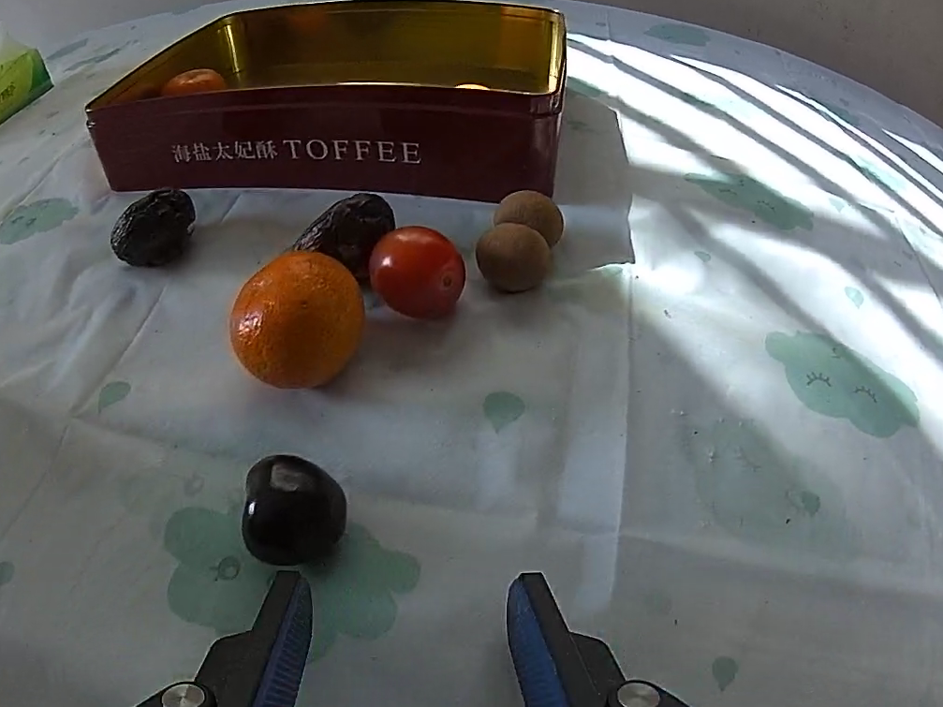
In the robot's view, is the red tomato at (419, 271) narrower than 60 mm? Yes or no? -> Yes.
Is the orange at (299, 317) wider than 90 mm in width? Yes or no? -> No.
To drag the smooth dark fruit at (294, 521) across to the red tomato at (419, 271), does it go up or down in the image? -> Up.
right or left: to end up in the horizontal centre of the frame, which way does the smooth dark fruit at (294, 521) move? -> Right.
